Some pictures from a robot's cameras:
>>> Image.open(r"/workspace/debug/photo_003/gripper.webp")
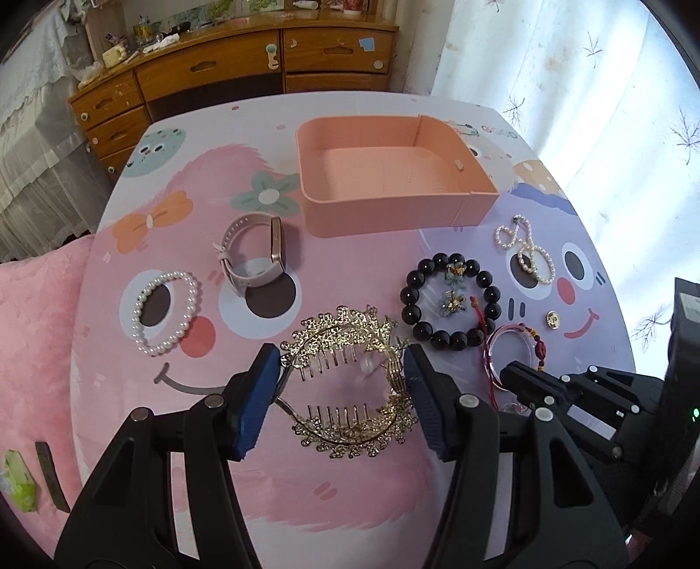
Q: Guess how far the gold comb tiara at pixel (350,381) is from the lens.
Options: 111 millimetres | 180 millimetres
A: 180 millimetres
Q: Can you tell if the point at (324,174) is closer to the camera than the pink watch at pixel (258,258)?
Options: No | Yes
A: No
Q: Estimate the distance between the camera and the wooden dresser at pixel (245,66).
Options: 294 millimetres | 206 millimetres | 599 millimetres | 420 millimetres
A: 599 millimetres
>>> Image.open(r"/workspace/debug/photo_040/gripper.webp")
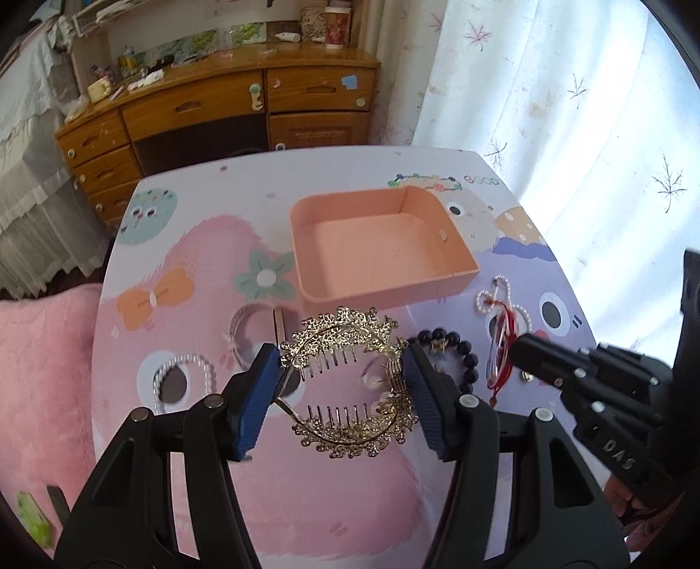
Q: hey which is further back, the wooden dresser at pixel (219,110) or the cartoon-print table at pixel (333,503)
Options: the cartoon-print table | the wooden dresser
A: the wooden dresser
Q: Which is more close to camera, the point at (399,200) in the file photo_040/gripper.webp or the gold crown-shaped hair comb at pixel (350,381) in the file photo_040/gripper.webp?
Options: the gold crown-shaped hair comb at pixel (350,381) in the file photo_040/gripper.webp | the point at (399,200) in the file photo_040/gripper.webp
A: the gold crown-shaped hair comb at pixel (350,381) in the file photo_040/gripper.webp
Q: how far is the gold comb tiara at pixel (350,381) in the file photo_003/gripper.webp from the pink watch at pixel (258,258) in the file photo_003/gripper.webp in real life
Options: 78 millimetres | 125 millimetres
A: 125 millimetres
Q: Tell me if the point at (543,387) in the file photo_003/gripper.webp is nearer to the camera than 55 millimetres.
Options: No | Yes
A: No
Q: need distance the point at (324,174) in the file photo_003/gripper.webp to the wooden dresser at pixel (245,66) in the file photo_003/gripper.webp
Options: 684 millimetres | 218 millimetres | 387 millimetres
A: 684 millimetres
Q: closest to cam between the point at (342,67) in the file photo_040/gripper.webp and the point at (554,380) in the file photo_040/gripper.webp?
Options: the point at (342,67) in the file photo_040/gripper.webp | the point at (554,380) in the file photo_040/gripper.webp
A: the point at (554,380) in the file photo_040/gripper.webp
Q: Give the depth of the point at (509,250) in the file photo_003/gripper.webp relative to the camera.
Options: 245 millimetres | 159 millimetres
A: 245 millimetres
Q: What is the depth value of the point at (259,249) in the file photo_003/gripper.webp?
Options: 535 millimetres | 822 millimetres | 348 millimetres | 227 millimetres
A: 227 millimetres
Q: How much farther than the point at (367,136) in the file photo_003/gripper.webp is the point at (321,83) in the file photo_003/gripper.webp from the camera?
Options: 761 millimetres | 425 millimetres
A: 425 millimetres
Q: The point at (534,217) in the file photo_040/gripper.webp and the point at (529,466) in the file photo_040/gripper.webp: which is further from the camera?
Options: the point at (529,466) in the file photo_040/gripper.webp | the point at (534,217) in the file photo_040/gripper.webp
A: the point at (534,217) in the file photo_040/gripper.webp
